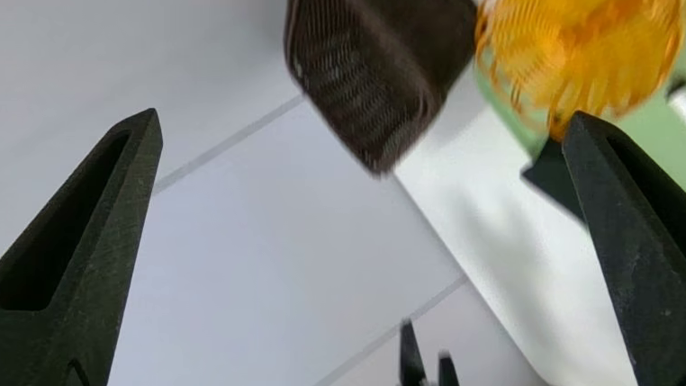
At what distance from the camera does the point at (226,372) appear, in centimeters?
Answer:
~88.7 cm
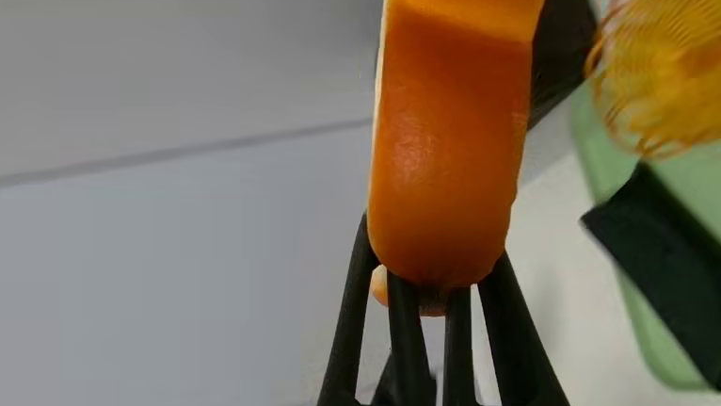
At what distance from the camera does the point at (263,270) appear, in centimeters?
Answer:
~89.1 cm
